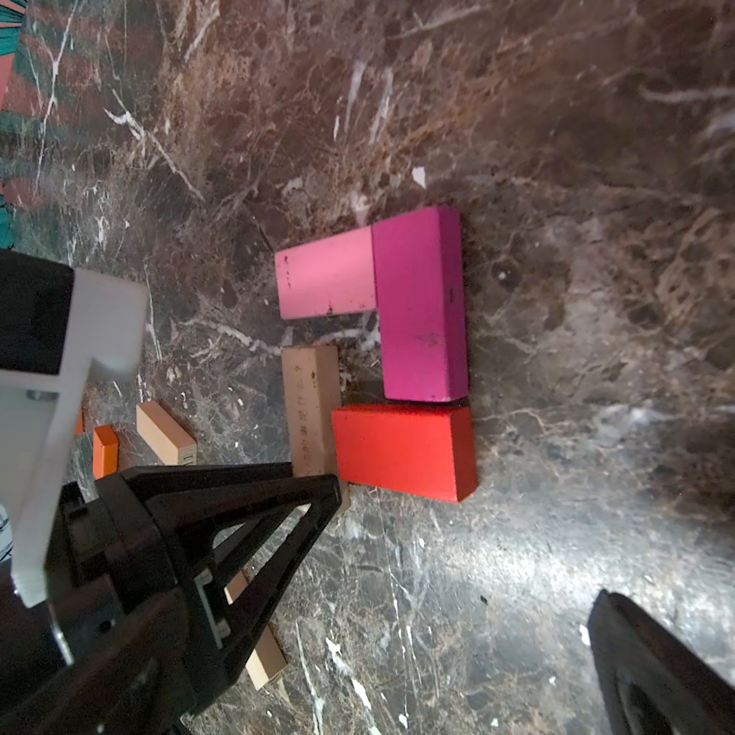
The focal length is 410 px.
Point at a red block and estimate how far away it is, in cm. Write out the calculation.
Pixel: (403, 448)
Edges: (403, 492), (406, 405)
Size in pixels = √((406 - 403)² + (492 - 405)²) = 87 px
True size ≈ 3.1 cm
Distance from the camera = focal length · true size / size in pixels = 410 · 3.1 / 87 = 14.6 cm
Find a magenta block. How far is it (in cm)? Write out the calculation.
Pixel: (419, 238)
Edges: (378, 308), (464, 303)
Size in pixels = √((464 - 378)² + (308 - 303)²) = 86 px
True size ≈ 3.1 cm
Distance from the camera = focal length · true size / size in pixels = 410 · 3.1 / 86 = 14.8 cm
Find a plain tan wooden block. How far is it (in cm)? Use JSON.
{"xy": [158, 427], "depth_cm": 31.5}
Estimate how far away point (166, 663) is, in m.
0.088
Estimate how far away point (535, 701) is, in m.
0.150
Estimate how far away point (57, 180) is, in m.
0.440
